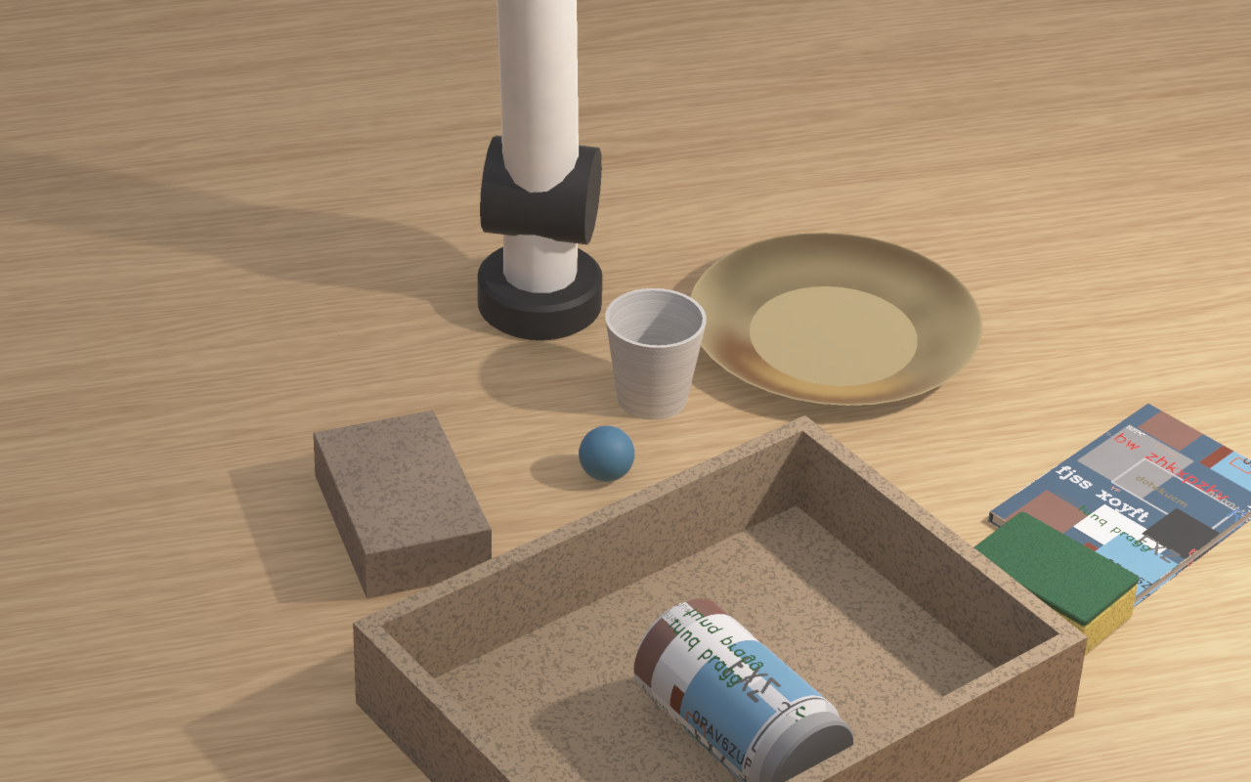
Find the distance between the plate located at x=837, y=319 and the cup located at x=654, y=350.
(a) 0.47 meters
(b) 0.23 meters
(c) 0.98 meters
-> b
Please estimate the real-world length of the cup, taking its longest visible dimension.
(a) 0.10 meters
(b) 0.06 meters
(c) 0.16 meters
-> a
Is the cup's width bigger than 0.049 meters?
(a) No
(b) Yes
-> b
